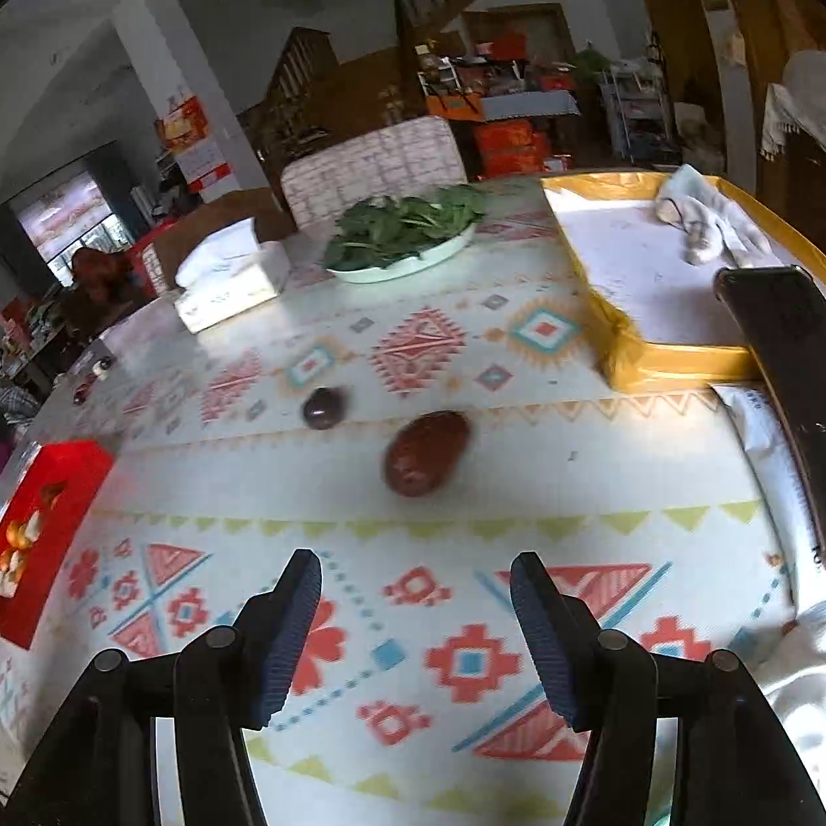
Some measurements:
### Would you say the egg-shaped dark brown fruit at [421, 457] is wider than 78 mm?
No

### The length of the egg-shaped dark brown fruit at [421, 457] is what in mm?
48 mm

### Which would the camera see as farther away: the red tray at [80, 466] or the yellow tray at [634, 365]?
The red tray

